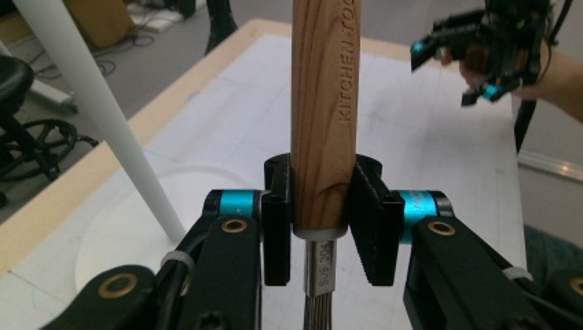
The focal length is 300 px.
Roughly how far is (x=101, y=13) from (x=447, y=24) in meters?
2.13

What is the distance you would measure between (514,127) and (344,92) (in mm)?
527

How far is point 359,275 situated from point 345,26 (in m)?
0.28

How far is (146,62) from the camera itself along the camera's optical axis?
5.978 feet

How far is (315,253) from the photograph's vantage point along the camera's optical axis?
95mm

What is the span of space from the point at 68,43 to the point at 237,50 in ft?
1.74

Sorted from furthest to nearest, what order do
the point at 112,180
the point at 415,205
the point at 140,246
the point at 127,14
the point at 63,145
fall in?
the point at 127,14 > the point at 63,145 > the point at 112,180 > the point at 140,246 > the point at 415,205

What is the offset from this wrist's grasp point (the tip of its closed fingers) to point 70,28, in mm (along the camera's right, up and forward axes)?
(-128, 81, 45)

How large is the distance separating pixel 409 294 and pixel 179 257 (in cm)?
5.6

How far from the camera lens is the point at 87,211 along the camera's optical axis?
14.04 inches

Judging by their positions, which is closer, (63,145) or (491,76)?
(491,76)

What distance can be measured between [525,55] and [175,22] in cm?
233.9

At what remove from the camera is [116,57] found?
1.87 metres

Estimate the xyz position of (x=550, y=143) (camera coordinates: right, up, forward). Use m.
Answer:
(1.141, 0.095, 1.304)

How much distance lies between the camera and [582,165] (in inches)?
48.07

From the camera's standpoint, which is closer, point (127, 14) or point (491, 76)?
point (491, 76)

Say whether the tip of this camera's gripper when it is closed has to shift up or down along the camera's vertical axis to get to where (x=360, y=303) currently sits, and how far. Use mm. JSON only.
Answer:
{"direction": "down", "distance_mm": 128}

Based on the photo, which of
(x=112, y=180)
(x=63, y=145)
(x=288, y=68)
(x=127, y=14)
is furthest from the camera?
(x=127, y=14)

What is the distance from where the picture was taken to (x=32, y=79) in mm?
978

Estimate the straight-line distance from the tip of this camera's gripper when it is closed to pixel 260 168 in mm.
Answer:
298

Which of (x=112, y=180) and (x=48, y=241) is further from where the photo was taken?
(x=112, y=180)

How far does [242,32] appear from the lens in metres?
0.72

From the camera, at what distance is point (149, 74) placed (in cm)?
173.2

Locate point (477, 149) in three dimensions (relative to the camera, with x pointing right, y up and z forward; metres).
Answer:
(0.271, 0.023, 0.432)

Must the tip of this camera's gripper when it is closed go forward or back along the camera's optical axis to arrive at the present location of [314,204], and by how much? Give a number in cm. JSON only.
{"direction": "back", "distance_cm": 2.1}

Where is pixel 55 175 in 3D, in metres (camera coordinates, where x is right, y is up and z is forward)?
(-0.892, -0.038, 1.119)

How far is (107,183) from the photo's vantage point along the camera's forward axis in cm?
39.0
